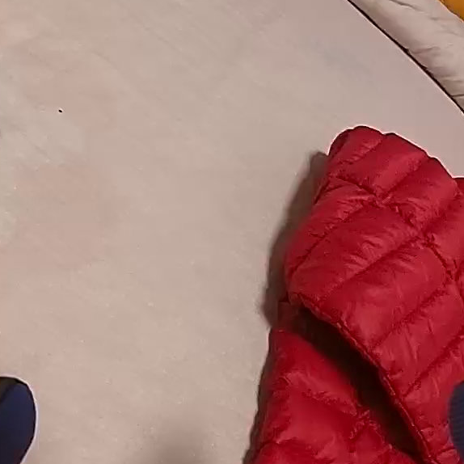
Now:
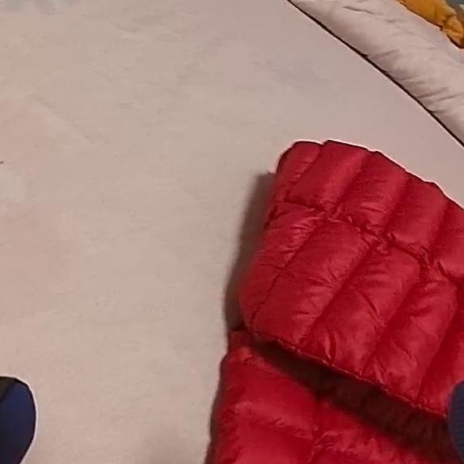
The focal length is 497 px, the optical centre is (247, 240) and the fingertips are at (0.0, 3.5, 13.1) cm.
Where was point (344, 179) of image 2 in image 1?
[400, 171]
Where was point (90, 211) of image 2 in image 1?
[146, 169]
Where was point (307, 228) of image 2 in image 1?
[353, 205]
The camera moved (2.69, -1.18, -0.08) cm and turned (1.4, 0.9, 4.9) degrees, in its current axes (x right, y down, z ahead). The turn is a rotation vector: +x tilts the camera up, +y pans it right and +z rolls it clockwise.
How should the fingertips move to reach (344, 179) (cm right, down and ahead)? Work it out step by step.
Same point in image 1: (400, 171)
Lens distortion: too large to triangulate
Estimated depth ~ 33.1 cm
Right of the camera = (x - centre x) * depth / focal length = (344 - 247) * 33.1 / 497 = 6.5 cm
Down from the camera = (y - centre y) * depth / focal length = (179 - 240) * 33.1 / 497 = -4.1 cm
Offset = (right, down, depth) - fingertips = (6.5, -4.1, 33.1) - (0.0, 3.5, 13.1) = (6.5, -7.6, 20.0) cm
Would closing now pinch that exact spot? no
